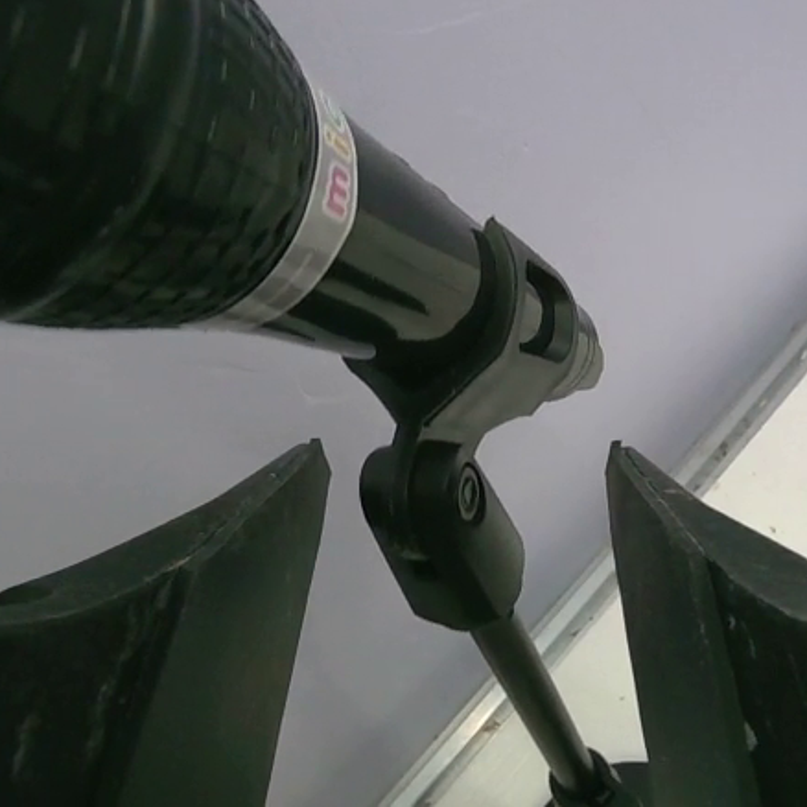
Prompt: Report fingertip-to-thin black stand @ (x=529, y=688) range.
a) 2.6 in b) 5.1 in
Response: a) 2.6 in

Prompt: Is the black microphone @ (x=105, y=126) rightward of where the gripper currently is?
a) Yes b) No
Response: b) No

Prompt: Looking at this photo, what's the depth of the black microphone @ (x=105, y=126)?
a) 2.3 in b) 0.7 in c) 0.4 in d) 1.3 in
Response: a) 2.3 in

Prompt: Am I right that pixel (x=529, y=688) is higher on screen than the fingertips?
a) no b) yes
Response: a) no

